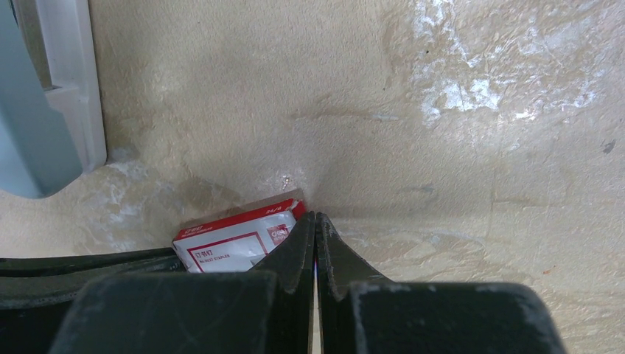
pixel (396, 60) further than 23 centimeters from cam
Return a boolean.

false

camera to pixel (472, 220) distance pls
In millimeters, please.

146 millimeters from the camera.

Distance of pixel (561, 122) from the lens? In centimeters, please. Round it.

It's about 12 centimeters away.

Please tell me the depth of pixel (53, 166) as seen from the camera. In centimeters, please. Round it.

It's about 13 centimeters away.

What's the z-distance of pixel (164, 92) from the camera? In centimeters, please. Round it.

That's 14 centimeters.

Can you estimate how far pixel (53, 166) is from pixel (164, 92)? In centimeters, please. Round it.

Close to 5 centimeters.

